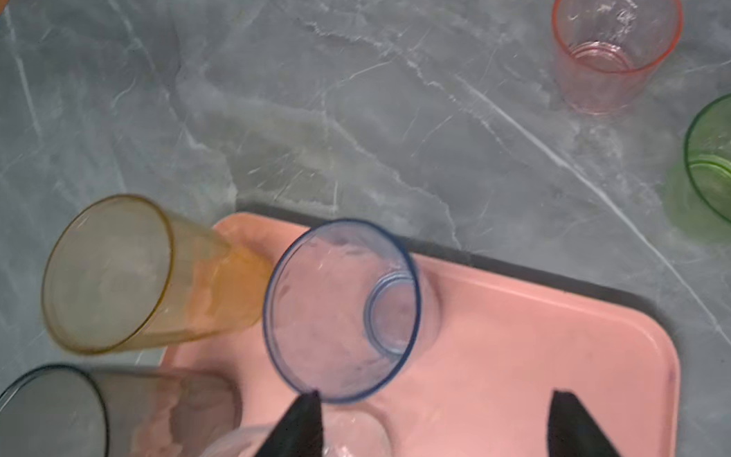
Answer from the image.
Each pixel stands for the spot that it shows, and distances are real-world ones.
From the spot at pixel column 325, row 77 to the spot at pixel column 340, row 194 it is 11.2 cm.
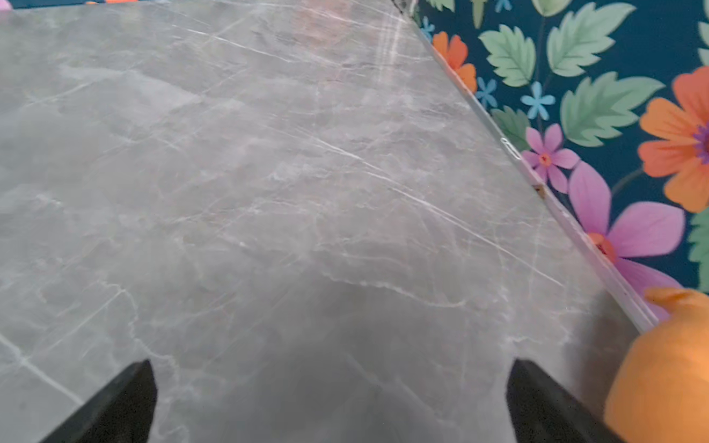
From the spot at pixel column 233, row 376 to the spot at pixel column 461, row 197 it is 18.0 cm.
